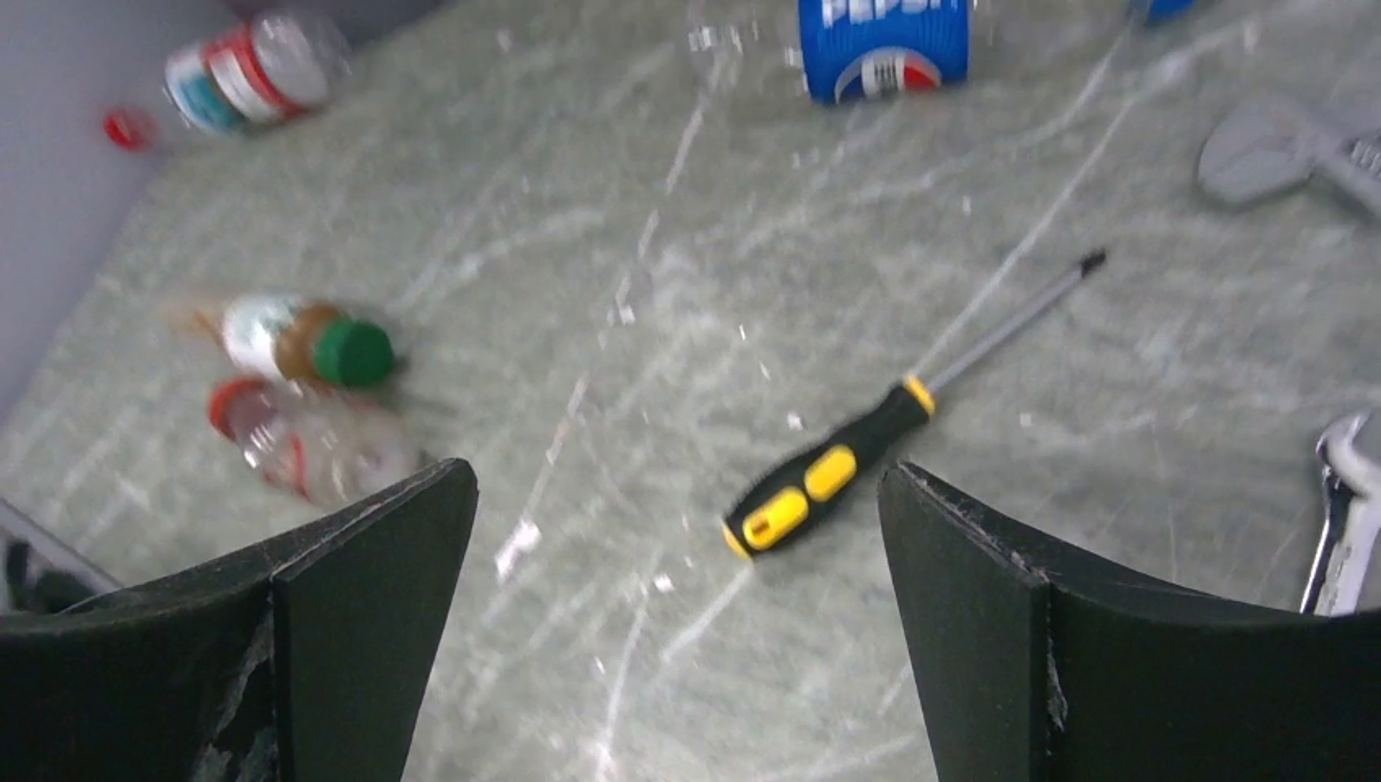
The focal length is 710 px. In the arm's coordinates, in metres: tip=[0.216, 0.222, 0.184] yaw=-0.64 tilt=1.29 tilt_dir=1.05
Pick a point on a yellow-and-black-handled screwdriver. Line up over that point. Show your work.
Yellow-and-black-handled screwdriver: pixel (793, 496)
Spot straight below the gripper: (843, 580)
Offset right in the image: about -0.012 m
Offset up in the image: about 0.030 m
Image right, in the arm's axes = (cos(yaw), sin(yaw)) = (cos(-0.64), sin(-0.64)) = (0.802, -0.597)
Image up, in the arm's axes = (-sin(yaw), cos(yaw)) = (0.597, 0.802)
Move = offset right * image right + offset up * image up = -0.012 * (0.802, -0.597) + 0.030 * (0.597, 0.802) = (0.008, 0.031) m
Goal = tip + move = (0.216, 0.222) + (0.008, 0.031) = (0.224, 0.253) m
Distance to move = sqrt(0.008^2 + 0.031^2) = 0.032 m
Lined up before moving (within 0.02 m)? 0.032 >= 0.02, so no
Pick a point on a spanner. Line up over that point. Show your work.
Spanner: pixel (1349, 440)
Spot straight below the gripper: (843, 580)
Offset right in the image: about 0.182 m
Offset up in the image: about 0.038 m
Image right, in the arm's axes = (cos(yaw), sin(yaw)) = (cos(-0.64), sin(-0.64)) = (0.802, -0.597)
Image up, in the arm's axes = (-sin(yaw), cos(yaw)) = (0.597, 0.802)
Move = offset right * image right + offset up * image up = 0.182 * (0.802, -0.597) + 0.038 * (0.597, 0.802) = (0.169, -0.078) m
Goal = tip + move = (0.216, 0.222) + (0.169, -0.078) = (0.385, 0.144) m
Distance to move = sqrt(0.169^2 + (-0.078)^2) = 0.186 m
Lined up before moving (within 0.02 m)? 0.186 >= 0.02, so no
